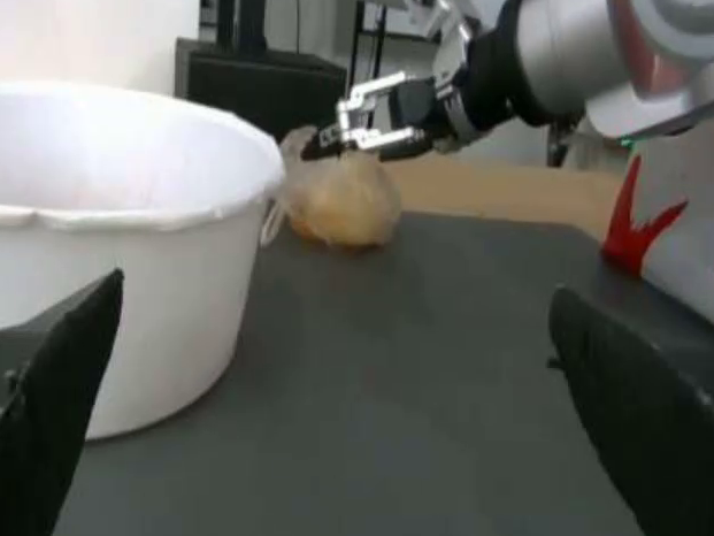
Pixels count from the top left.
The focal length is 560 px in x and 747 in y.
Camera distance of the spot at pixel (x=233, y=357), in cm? 33.5 cm.
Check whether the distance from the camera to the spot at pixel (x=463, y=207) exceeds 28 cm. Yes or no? Yes.
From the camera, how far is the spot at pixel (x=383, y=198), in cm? 51.4 cm.
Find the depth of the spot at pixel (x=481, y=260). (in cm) 54.9 cm.
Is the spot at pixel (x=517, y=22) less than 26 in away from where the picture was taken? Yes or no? Yes.
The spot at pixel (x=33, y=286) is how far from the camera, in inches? 8.1 in.
